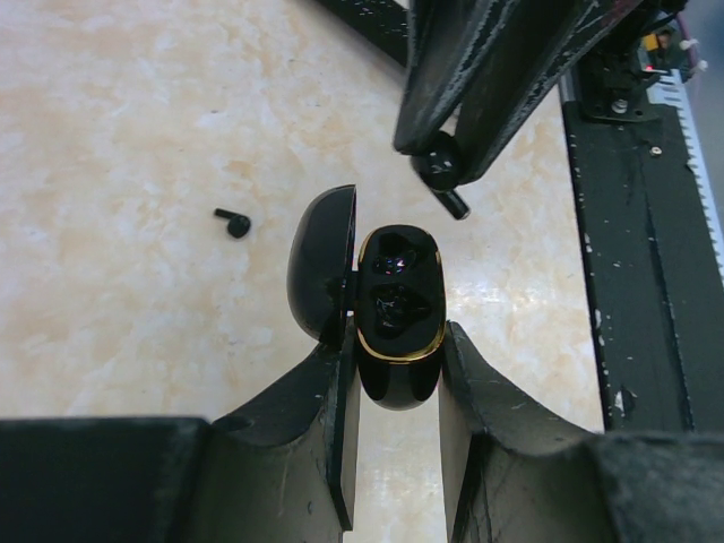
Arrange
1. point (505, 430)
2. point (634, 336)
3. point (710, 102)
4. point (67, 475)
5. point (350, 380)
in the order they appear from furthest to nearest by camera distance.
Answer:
point (710, 102)
point (634, 336)
point (350, 380)
point (505, 430)
point (67, 475)

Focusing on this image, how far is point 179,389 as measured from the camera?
32.7 centimetres

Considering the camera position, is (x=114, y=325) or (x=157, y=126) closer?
(x=114, y=325)

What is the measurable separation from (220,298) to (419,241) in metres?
0.243

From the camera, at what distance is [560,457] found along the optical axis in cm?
3.8

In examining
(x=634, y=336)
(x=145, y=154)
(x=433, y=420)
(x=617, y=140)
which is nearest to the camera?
(x=433, y=420)

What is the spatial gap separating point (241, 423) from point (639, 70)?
51.8cm

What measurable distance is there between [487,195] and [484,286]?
0.081m

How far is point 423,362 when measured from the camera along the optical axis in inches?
4.43

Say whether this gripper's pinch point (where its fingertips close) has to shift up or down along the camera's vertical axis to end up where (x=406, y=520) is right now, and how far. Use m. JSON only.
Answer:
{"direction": "down", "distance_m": 0.139}

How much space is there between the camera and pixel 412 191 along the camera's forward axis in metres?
0.395

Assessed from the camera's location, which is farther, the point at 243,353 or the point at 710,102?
the point at 710,102

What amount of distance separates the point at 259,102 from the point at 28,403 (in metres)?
0.272

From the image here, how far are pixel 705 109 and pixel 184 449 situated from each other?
1.866ft

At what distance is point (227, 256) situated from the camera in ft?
1.188

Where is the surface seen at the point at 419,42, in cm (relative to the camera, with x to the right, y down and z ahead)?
(1.6, -6.4, 13.5)

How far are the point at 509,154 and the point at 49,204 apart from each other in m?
0.360

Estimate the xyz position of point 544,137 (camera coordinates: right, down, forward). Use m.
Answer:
(0.164, -0.120, 0.426)

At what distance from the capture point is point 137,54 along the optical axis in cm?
42.0

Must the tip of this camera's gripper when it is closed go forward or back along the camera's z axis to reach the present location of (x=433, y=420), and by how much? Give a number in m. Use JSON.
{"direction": "forward", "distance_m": 0.183}

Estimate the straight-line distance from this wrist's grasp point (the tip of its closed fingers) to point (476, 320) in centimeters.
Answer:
22.4

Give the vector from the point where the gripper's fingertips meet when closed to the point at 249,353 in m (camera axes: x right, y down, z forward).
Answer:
(-0.087, 0.036, 0.190)

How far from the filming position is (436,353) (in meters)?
0.114

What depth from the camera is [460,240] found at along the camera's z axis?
382 mm

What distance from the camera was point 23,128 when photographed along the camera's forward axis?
386 mm

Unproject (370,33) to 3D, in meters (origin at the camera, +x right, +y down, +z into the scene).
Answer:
(0.008, -0.207, 0.424)

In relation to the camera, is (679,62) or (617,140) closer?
(617,140)
